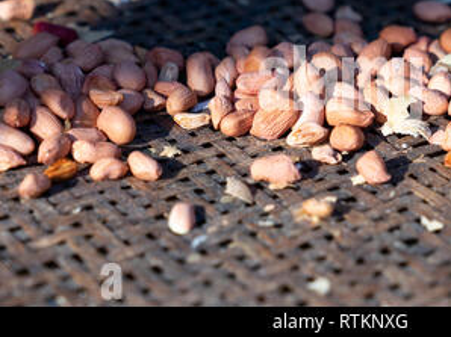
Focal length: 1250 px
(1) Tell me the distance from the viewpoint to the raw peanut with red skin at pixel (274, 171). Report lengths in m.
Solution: Looks like 0.37 metres.
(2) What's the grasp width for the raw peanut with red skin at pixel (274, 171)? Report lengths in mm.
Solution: roughly 10 millimetres
